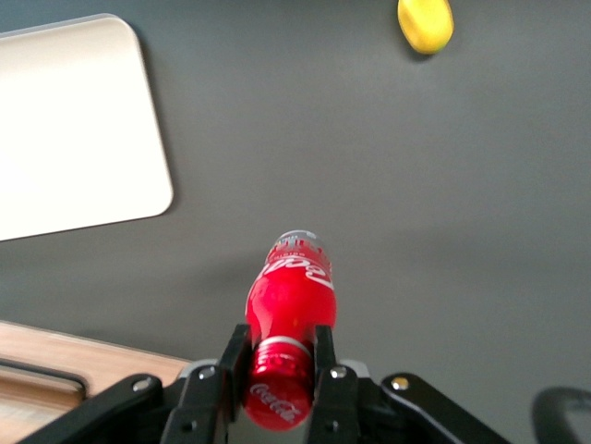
The range from the camera to the surface at column 18, row 194 is 51.6 centimeters.
For the surface at column 420, row 409 versus the surface at column 180, row 238, closer to the camera is the surface at column 420, row 409.
The estimated depth of the surface at column 129, row 300 from the camera is 54.6 centimeters.
The surface at column 33, row 225 is at a depth of 52.5 centimeters.
From the look of it, the surface at column 32, row 215 is 52.2 centimeters from the camera.
The camera sees the surface at column 180, row 314 at a depth of 54.8 centimeters.
